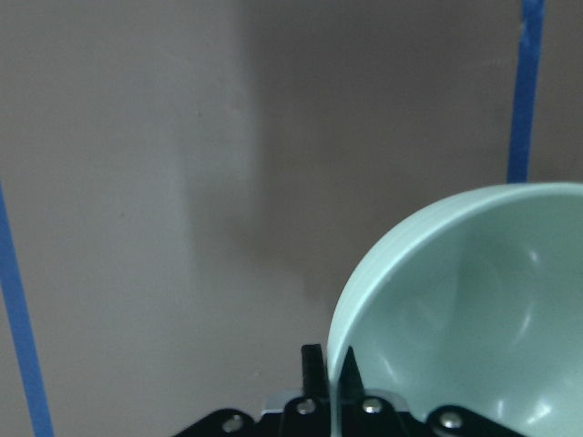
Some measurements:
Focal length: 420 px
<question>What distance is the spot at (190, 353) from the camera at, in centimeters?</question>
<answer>~21.4 cm</answer>
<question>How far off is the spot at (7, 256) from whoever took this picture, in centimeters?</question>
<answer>~19.6 cm</answer>
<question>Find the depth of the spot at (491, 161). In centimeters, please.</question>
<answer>~20.1 cm</answer>
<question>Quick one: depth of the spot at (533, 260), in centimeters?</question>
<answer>~16.6 cm</answer>
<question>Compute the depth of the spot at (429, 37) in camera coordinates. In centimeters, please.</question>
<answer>~18.5 cm</answer>
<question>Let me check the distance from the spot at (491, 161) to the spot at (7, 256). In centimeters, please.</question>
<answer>~23.1 cm</answer>
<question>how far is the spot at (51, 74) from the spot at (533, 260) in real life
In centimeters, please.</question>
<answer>~21.3 cm</answer>
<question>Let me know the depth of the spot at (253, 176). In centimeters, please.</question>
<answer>~19.5 cm</answer>
